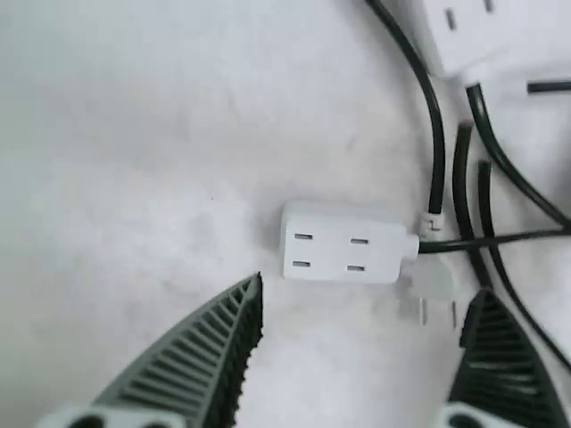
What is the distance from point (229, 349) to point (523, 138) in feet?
0.475

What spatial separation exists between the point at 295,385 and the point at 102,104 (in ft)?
0.545

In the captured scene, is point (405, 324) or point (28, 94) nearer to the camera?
point (28, 94)

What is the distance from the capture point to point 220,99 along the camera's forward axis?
0.161 metres

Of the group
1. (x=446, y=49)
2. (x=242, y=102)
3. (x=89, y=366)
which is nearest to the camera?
(x=446, y=49)

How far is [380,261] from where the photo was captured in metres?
0.170

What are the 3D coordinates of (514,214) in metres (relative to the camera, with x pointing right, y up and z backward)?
(0.100, 0.000, -0.177)

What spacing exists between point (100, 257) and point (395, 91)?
0.150 m

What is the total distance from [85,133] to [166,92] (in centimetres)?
3.9

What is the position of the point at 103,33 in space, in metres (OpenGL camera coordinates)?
(-0.069, 0.069, -0.153)

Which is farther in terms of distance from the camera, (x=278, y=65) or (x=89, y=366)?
(x=89, y=366)

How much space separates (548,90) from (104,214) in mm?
186

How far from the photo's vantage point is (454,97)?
0.523 ft

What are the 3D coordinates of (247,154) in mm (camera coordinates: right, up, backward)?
(-16, 25, -170)

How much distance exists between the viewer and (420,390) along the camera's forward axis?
0.216m

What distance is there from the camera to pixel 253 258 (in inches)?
7.40

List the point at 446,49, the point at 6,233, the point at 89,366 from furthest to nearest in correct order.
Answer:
the point at 89,366 > the point at 6,233 > the point at 446,49

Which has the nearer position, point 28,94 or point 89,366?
point 28,94

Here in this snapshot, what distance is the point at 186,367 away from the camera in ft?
0.291

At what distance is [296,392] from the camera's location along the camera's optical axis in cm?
21.8

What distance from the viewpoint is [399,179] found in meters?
0.172

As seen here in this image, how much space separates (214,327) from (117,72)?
0.370ft

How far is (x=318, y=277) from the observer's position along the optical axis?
17.2cm
